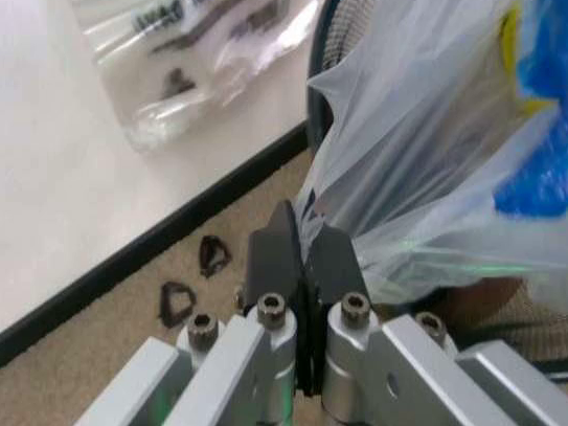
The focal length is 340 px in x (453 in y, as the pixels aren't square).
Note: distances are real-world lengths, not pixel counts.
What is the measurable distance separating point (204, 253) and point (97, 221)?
18.0cm

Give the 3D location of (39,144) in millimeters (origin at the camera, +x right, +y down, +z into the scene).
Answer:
(-305, -64, 405)

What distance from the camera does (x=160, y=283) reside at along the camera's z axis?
584 millimetres

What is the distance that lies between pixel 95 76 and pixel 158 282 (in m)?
0.283

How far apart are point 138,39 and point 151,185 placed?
0.210m

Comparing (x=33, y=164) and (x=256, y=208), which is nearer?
(x=33, y=164)

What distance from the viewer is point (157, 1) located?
353 mm

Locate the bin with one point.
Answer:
[340,29]

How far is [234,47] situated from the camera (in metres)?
0.449

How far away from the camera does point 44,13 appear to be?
0.347 meters

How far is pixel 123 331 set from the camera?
1.790 ft

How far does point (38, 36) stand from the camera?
35.3 cm

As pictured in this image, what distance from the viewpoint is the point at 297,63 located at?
57.5cm

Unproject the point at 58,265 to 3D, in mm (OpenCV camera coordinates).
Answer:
(-350, 61, 504)

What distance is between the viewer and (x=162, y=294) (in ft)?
1.885

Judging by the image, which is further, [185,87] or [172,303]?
[172,303]

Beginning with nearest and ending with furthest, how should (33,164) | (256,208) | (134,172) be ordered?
(33,164) → (134,172) → (256,208)

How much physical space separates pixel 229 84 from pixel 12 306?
418mm
